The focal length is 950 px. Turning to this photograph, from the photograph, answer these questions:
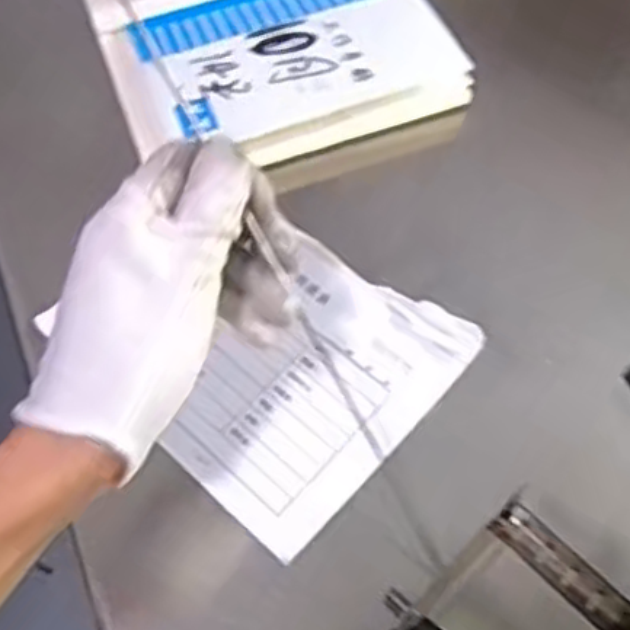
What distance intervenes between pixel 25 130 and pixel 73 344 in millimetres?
228

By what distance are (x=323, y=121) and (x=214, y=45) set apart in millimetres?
86

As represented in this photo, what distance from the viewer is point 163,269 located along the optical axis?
327mm

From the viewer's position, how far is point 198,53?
54.4 centimetres

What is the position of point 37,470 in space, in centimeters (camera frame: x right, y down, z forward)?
(-9.2, 5.1, 32.0)

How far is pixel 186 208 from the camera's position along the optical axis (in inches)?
13.36

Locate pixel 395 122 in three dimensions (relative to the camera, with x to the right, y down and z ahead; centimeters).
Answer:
(4.6, -10.9, 53.7)

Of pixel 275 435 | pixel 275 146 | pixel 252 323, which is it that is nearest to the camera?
pixel 252 323

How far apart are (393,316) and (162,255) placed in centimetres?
18.2

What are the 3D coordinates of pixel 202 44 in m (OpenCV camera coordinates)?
(-0.066, -0.159, 0.552)

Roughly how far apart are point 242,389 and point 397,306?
0.296 ft

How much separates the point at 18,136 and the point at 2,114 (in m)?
0.014

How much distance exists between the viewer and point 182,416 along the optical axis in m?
0.455

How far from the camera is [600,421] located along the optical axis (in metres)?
0.544

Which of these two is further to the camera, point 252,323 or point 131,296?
point 252,323

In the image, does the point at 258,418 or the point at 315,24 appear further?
the point at 315,24

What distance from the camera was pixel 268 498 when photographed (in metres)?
0.442

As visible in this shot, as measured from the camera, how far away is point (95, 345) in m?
0.324

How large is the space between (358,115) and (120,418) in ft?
0.879

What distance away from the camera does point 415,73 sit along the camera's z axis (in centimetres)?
53.0

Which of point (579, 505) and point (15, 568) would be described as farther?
point (579, 505)

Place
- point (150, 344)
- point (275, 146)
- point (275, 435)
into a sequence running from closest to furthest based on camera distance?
1. point (150, 344)
2. point (275, 435)
3. point (275, 146)

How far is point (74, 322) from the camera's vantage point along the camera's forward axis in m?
0.331
